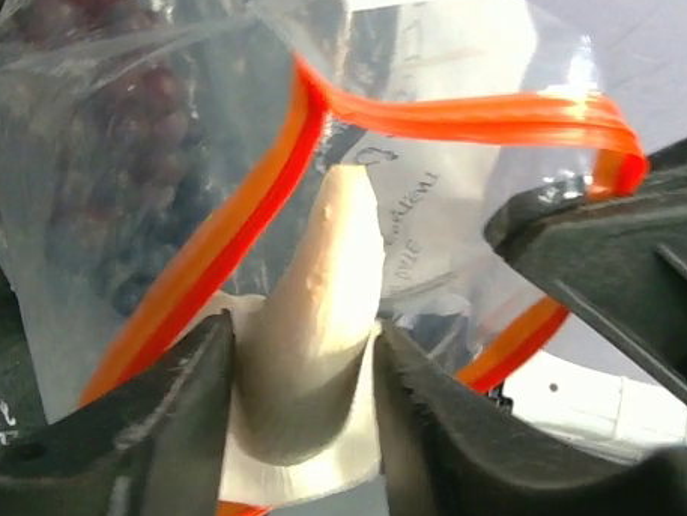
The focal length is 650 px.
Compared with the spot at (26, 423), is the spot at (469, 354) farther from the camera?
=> no
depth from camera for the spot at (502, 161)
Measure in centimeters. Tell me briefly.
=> The depth of the spot at (502, 161) is 14.8 centimeters.
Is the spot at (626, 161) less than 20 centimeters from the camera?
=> yes
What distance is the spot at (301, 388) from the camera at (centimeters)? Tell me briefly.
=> Along the camera's viewing axis, the spot at (301, 388) is 13.6 centimeters out.
